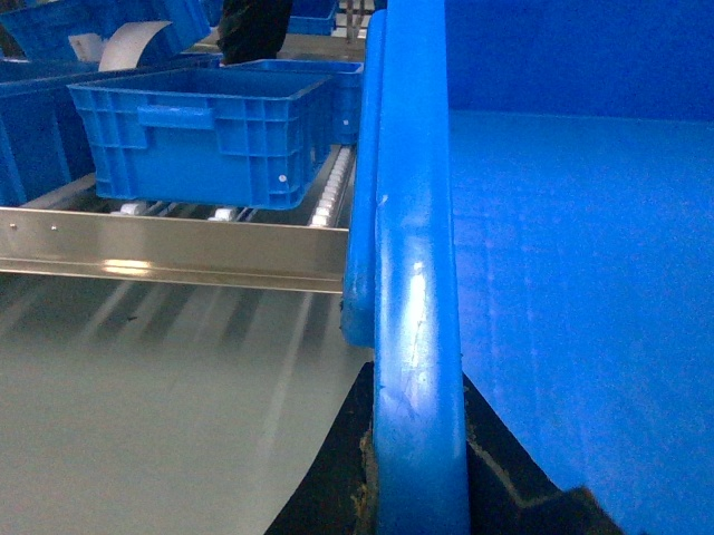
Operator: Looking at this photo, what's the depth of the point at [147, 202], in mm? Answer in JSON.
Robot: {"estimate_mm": 702}
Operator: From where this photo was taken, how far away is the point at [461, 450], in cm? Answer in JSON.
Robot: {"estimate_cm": 6.9}
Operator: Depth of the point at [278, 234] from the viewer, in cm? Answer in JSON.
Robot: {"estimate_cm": 60.3}
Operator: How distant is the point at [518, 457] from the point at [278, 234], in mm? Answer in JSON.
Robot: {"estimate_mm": 557}
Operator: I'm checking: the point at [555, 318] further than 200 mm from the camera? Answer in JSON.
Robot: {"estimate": true}
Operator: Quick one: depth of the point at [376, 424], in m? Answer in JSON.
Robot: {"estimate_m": 0.070}
